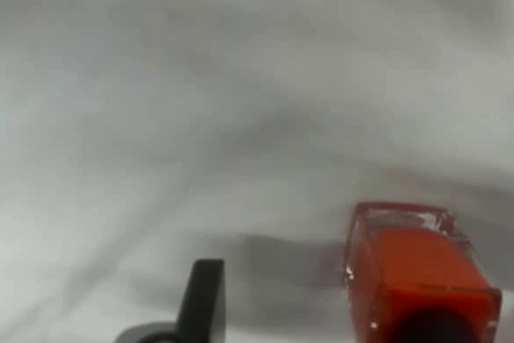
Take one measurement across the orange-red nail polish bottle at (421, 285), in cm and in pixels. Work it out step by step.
True span ≈ 3.2 cm
Edges: (348, 300), (483, 274)
Apparent span = sqrt((483 - 348)^2 + (300 - 274)^2) = 137 px
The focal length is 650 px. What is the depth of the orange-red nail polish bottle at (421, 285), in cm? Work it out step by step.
Distance = focal length * true span / apparent span = 650 * 3.2 / 137 = 15.2 cm
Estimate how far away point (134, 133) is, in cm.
16.1
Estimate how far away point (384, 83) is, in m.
0.157
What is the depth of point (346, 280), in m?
0.170
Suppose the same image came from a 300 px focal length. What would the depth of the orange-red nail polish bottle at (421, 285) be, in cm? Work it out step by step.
Distance = focal length * true span / apparent span = 300 * 3.2 / 137 = 7.0 cm
